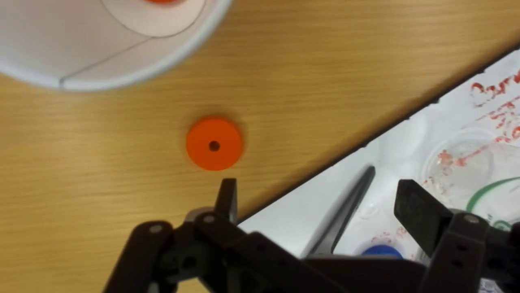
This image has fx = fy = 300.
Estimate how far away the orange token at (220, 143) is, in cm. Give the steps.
Real size ≈ 3.5 cm
Edges: (186, 143), (242, 143)
Size in pixels = 242 − 186 = 56 px
Depth = focal length × real size ÷ size in pixels = 300 × 3.5 ÷ 56 = 18.8 cm
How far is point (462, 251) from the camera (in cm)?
9.0
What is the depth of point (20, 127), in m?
0.182
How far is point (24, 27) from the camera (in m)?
0.090
